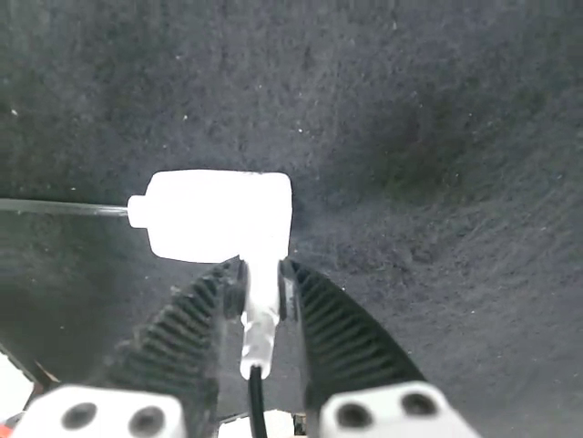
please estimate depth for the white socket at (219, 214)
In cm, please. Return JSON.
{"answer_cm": 13.7}
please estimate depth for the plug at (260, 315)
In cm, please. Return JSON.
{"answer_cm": 12.6}
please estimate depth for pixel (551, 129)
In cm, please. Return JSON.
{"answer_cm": 12.7}
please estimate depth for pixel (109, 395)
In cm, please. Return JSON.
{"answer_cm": 7.8}
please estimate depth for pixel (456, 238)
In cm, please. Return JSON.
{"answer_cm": 15.8}
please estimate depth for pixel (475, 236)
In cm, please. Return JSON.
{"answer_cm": 15.7}
